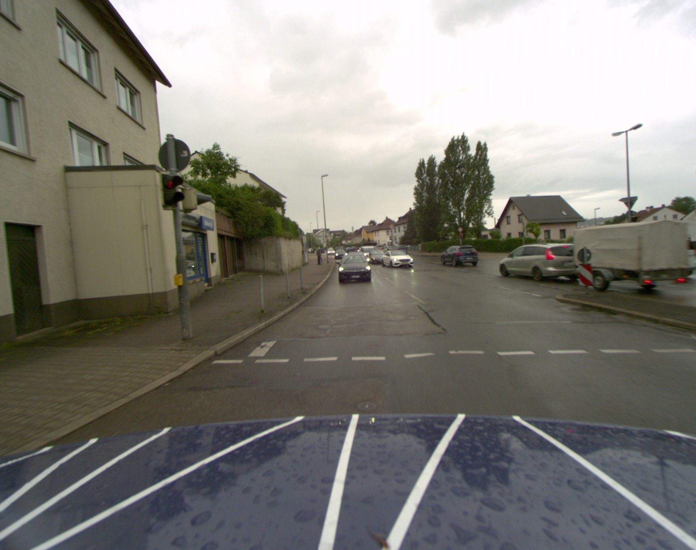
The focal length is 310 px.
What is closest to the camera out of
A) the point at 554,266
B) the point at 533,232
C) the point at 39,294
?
the point at 39,294

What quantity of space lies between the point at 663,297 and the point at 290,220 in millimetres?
24126

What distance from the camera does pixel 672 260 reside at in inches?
303

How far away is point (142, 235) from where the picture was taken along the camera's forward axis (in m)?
8.18

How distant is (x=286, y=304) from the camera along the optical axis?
9985 millimetres

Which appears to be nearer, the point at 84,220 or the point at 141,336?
the point at 141,336

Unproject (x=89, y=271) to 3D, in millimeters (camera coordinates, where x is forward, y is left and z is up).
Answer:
(8109, 6503, 108)

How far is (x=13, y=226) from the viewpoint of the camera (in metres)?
6.48

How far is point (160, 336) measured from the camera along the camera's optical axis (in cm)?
688

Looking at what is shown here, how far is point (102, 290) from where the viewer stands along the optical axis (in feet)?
26.9

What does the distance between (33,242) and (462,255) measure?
22.0 m

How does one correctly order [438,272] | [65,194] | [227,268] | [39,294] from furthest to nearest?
[438,272] > [227,268] > [65,194] > [39,294]

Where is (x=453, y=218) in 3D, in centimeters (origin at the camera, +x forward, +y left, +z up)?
(4398, -1519, 813)

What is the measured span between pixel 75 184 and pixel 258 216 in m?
12.3

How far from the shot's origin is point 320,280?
1860 cm

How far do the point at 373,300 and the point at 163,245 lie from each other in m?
6.48

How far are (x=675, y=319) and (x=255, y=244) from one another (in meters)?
20.9

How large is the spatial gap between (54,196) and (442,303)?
34.3 ft

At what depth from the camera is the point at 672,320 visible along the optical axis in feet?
19.5

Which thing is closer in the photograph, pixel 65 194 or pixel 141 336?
pixel 141 336

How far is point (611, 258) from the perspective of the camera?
9490mm

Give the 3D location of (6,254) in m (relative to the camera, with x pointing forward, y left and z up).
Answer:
(6.46, 6.83, 0.43)

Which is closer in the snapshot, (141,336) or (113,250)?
(141,336)
